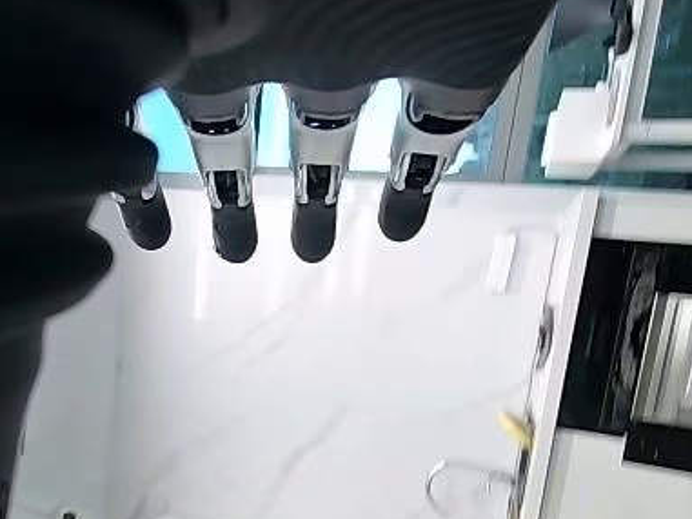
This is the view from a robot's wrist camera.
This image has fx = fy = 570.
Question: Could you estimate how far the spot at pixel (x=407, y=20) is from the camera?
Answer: 0.08m, roughly.

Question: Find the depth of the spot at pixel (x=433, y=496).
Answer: About 2.28m from the camera.

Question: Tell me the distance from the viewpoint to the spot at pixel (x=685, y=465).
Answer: The depth is 1.36m.

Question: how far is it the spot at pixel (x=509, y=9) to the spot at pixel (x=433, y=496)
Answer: Looks like 2.43m.

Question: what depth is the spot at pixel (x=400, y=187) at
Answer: Estimated at 0.17m.

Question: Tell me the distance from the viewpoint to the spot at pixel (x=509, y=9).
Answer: Its depth is about 0.08m.

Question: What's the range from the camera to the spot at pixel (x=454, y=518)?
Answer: Looks like 2.26m.

